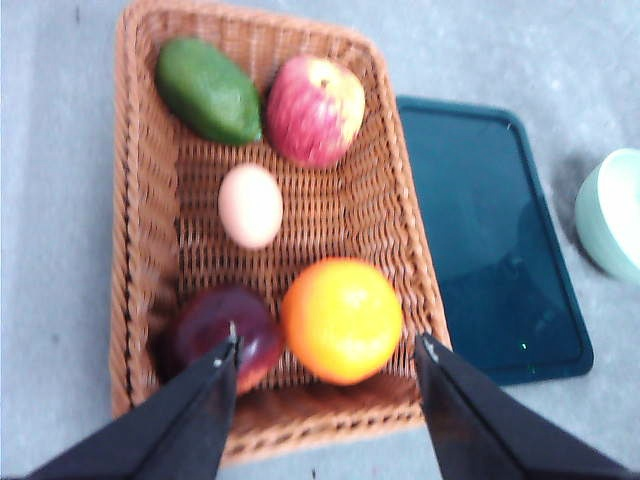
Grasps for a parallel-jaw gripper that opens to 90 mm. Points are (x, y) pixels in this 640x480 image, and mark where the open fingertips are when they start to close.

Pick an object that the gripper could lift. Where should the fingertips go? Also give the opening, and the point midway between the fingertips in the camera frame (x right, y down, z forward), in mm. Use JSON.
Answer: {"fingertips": [[200, 214], [288, 217]], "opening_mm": 63, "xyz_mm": [-63, -17, 326]}

